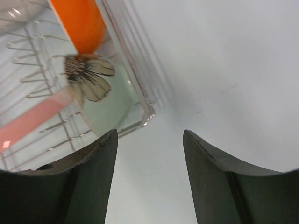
**gap between jaw tips and the cream-and-pink plate at pixel 28,123?**
12.8 cm

**gap between jaw tips and the pale green bowl at pixel 112,105?**
8.7 cm

**gap between jaw tips and the small white-and-orange bowl at pixel 80,24?**
16.5 cm

